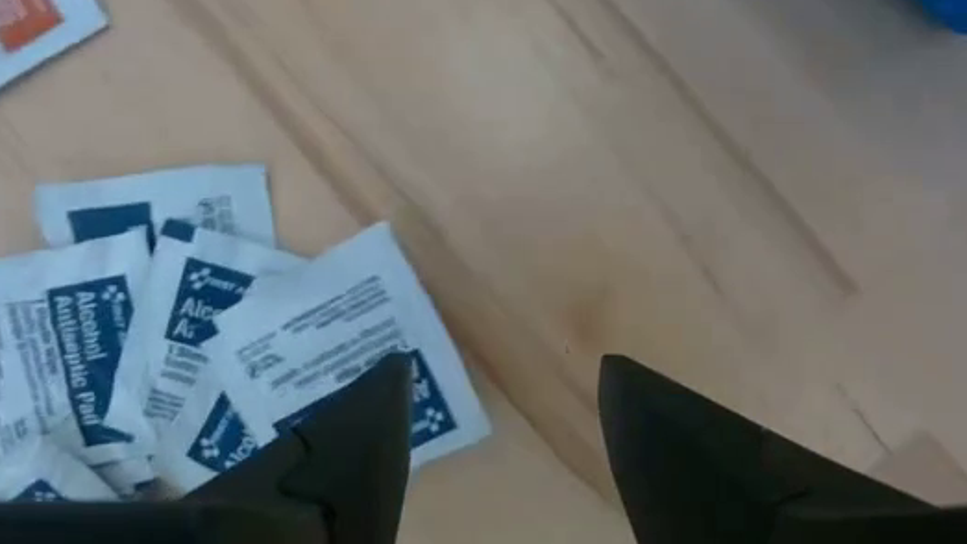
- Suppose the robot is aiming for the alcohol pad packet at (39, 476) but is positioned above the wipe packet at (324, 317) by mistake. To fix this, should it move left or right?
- Left
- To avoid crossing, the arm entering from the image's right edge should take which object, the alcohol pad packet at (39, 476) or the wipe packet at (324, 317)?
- The wipe packet
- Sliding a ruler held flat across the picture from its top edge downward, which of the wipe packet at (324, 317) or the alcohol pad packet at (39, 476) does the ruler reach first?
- The wipe packet
